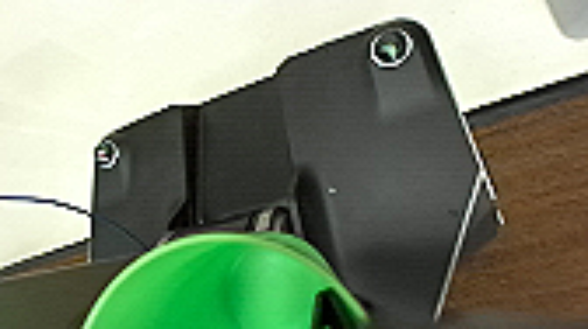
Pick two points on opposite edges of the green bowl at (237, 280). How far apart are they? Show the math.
Real span: about 9.5 cm
Edge pixels: (110, 280), (337, 280)
Apparent span = 337 - 110 = 227 px
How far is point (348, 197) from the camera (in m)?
0.41
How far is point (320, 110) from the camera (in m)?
0.46
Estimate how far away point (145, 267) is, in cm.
13.8
